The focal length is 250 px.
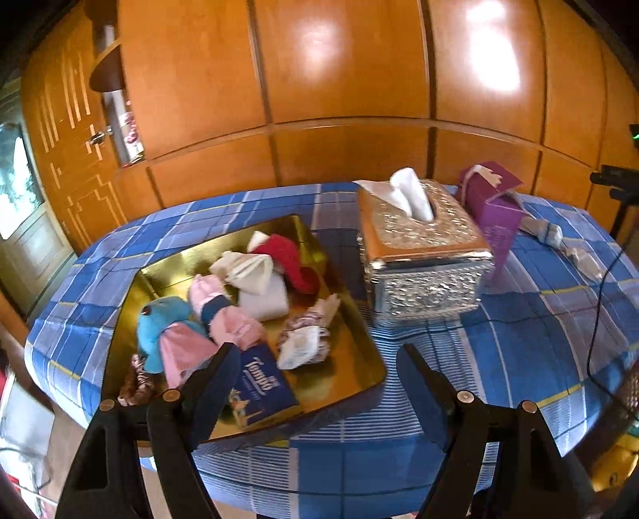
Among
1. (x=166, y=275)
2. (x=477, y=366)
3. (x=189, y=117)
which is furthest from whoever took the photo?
(x=189, y=117)

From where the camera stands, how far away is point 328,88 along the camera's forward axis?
417mm

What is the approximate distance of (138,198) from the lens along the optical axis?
607 millimetres

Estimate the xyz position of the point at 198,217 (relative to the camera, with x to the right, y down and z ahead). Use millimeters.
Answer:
(-279, -143, 515)

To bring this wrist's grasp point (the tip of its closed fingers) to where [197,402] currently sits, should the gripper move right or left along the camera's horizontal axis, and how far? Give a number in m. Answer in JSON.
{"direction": "left", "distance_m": 0.040}

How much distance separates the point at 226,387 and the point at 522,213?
0.319 metres

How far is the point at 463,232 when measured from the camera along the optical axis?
0.191 meters

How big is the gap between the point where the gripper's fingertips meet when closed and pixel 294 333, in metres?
0.079

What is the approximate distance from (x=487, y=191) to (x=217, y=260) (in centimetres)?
35.4

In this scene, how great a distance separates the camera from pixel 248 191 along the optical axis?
60.1 centimetres

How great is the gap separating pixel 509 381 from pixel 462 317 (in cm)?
9.3

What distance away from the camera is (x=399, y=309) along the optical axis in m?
0.222

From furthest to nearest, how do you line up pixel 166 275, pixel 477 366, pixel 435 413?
pixel 166 275 > pixel 477 366 > pixel 435 413

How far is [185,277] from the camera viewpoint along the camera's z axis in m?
0.350

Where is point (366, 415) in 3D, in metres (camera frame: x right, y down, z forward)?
(0.042, 0.117, 0.185)

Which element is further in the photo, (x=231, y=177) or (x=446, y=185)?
(x=231, y=177)

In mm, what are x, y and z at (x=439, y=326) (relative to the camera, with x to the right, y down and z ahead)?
(132, 51, 240)

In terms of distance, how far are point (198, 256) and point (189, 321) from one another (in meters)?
0.135

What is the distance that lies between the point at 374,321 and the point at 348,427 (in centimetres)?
10.8

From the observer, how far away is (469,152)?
477 mm

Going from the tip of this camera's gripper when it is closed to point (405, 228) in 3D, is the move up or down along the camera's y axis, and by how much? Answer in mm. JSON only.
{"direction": "up", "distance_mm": 80}

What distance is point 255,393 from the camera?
18.4cm

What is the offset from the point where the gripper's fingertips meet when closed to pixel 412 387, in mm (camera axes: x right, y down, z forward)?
(39, 9, -43)

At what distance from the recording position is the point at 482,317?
9.23 inches

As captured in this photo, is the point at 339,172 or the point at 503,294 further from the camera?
the point at 339,172

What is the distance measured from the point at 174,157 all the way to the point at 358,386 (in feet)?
2.230

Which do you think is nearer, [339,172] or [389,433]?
[389,433]
